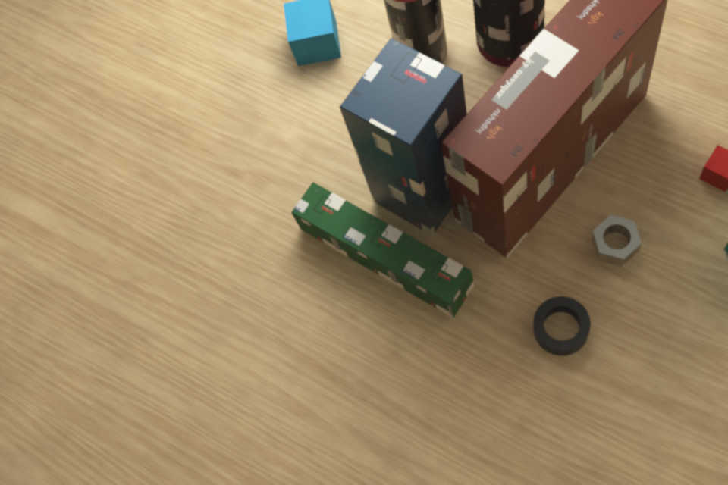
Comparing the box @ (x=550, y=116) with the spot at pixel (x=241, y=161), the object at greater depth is the spot at pixel (x=241, y=161).
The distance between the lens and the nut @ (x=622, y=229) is 0.890 m.
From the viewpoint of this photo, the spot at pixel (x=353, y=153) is 0.975 m away.
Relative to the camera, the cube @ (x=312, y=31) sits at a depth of 0.980 m.
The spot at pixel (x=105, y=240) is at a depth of 0.983 m.
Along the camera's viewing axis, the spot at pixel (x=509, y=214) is 0.824 m out.
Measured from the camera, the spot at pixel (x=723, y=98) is 0.934 m away.
